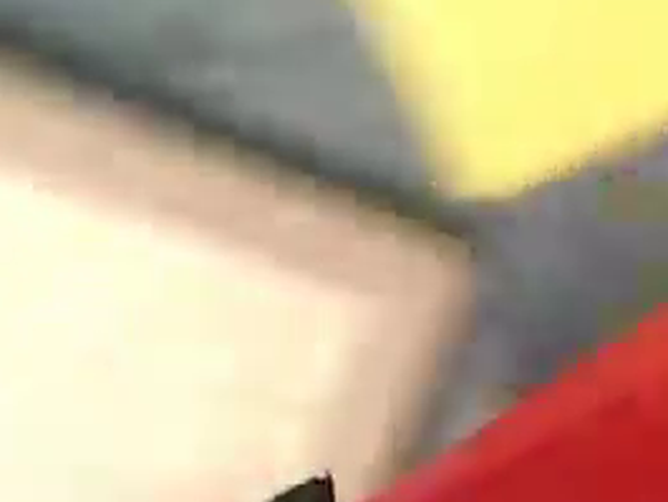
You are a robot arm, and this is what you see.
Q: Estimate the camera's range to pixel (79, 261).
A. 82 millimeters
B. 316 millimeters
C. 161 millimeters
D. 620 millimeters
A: C. 161 millimeters
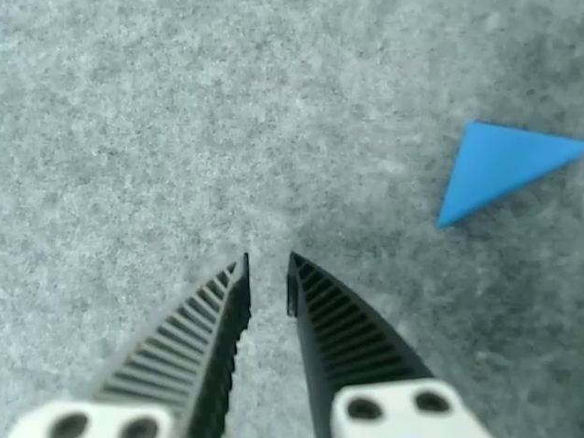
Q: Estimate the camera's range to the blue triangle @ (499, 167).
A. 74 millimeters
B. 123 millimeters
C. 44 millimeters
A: B. 123 millimeters
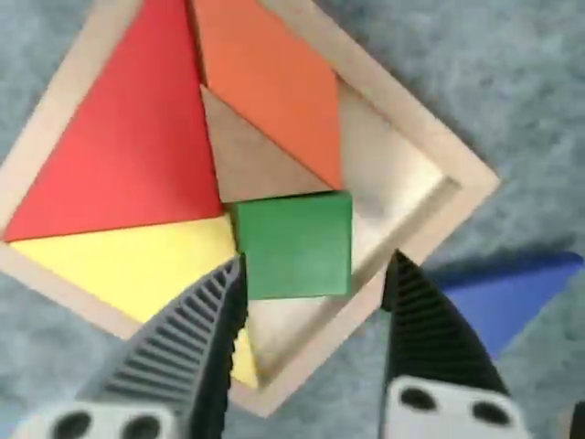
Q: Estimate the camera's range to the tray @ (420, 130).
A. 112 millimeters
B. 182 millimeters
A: A. 112 millimeters
